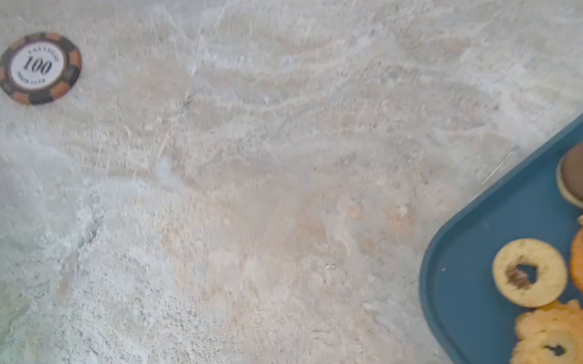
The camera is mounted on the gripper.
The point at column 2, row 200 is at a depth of 25.5 centimetres.
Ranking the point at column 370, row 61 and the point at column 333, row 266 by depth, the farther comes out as the point at column 370, row 61.
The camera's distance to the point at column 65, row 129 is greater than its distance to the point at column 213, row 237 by 4.2 centimetres.
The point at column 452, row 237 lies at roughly 20.1 centimetres from the camera.
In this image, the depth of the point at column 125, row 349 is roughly 20.9 centimetres.
